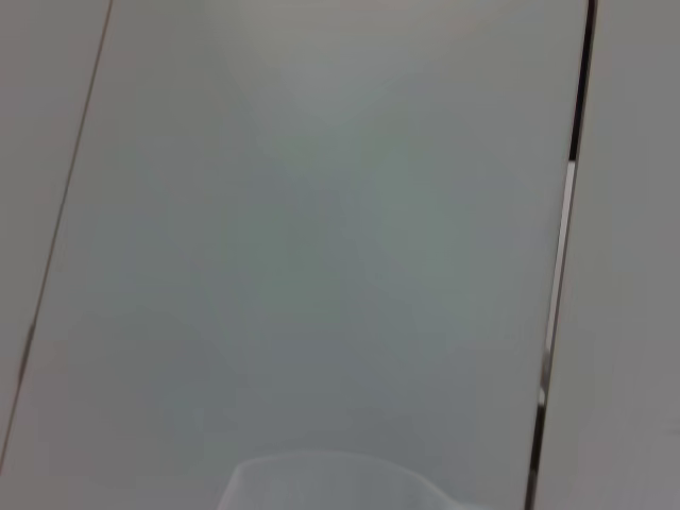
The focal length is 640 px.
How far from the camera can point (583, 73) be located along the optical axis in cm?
44.1

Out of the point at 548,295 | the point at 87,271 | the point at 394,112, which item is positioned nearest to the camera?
the point at 548,295

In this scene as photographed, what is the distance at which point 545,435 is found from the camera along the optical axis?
1.336 feet

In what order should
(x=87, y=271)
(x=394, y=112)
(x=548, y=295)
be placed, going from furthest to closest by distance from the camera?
(x=87, y=271), (x=394, y=112), (x=548, y=295)

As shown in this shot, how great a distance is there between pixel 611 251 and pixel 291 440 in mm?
250

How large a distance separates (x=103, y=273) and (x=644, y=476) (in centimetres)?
41.5

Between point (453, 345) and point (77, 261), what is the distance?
31.5 cm

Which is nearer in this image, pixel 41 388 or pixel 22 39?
pixel 41 388

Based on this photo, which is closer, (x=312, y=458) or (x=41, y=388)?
(x=312, y=458)

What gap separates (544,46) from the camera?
45.0cm

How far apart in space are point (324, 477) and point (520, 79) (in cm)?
30.7

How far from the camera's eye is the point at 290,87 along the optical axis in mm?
501

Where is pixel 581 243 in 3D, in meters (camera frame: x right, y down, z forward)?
(0.152, -0.008, 0.419)

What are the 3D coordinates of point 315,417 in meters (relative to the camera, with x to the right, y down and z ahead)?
(-0.022, 0.113, 0.454)

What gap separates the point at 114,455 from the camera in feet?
1.631

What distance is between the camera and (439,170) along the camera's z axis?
456mm

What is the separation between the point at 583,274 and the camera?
16.36 inches

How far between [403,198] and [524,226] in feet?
0.283

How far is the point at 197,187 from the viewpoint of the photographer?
0.510m

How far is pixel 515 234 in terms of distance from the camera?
17.06 inches

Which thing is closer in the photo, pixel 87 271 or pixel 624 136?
pixel 624 136

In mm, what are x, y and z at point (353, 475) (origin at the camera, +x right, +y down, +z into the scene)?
(4, 149, 439)

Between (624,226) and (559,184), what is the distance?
4.9 cm
